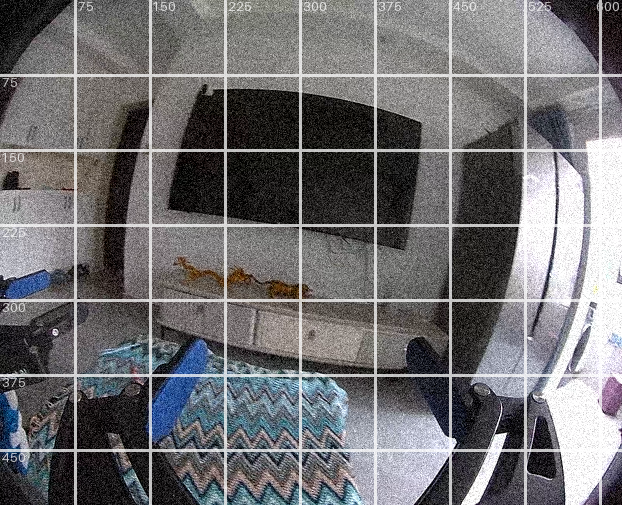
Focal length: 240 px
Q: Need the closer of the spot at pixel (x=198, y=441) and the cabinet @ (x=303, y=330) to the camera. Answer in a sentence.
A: That's the spot at pixel (x=198, y=441).
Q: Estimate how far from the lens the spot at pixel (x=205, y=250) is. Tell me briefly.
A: Roughly 1.46 metres from the viewpoint.
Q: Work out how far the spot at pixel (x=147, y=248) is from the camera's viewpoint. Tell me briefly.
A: Depth: 1.49 metres.
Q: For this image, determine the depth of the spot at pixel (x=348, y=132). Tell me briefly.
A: 1.29 metres, roughly.
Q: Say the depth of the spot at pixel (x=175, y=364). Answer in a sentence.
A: I'd estimate 0.08 metres.
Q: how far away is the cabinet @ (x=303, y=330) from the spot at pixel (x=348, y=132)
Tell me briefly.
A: Just about 1.21 metres.
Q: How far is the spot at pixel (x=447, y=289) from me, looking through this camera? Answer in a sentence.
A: I'd estimate 1.48 metres.
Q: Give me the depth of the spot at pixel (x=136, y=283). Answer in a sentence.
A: It's 1.56 metres away.
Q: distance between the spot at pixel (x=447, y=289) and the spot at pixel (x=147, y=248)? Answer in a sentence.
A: I'd say 2.20 metres.
